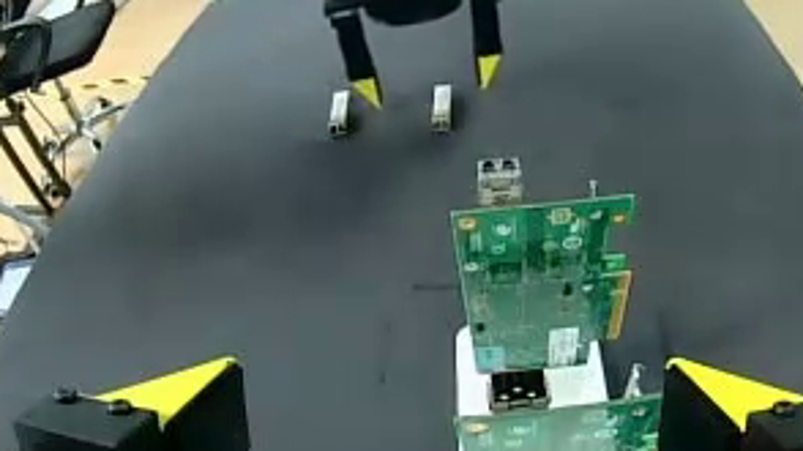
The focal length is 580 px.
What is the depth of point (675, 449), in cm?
9.7
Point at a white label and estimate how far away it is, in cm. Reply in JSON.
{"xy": [561, 343], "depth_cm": 25.6}
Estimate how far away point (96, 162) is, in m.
0.477
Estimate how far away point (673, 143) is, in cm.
42.5
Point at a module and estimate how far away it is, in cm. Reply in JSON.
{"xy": [544, 282], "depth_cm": 22.4}
